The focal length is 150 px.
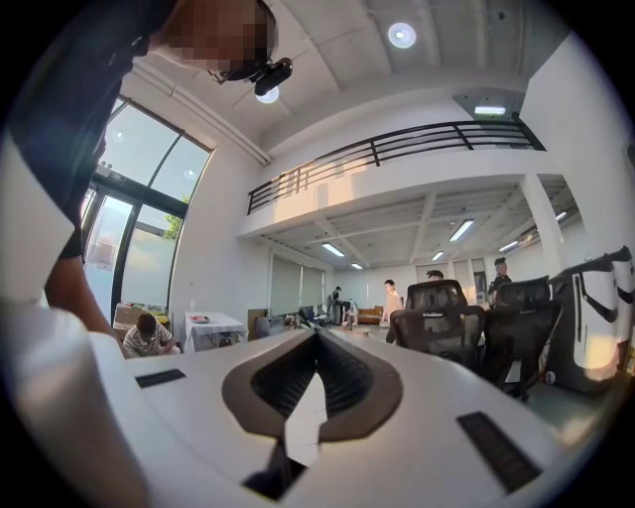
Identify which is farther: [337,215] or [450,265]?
[450,265]

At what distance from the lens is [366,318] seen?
6.026 m

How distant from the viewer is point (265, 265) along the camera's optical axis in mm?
4057

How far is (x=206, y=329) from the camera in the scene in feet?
4.120

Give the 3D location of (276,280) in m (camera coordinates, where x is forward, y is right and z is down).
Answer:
(4.493, -1.351, 0.753)

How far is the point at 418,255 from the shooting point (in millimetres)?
4876

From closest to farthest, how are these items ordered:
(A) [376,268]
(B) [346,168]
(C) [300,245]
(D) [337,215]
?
(B) [346,168] < (D) [337,215] < (C) [300,245] < (A) [376,268]

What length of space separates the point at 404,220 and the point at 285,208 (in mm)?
2496

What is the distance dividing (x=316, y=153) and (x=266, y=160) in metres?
1.775

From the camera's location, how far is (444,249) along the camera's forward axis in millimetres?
4464

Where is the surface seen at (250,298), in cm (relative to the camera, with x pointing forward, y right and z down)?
(350.3, -175.1, 106.4)

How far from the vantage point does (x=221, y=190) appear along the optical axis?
297.6 centimetres

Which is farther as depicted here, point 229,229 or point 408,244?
point 408,244

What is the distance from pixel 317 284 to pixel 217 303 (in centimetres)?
445.5

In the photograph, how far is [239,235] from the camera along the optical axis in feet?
10.663

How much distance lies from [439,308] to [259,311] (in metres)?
3.945

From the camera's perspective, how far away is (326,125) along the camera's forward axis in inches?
116.32
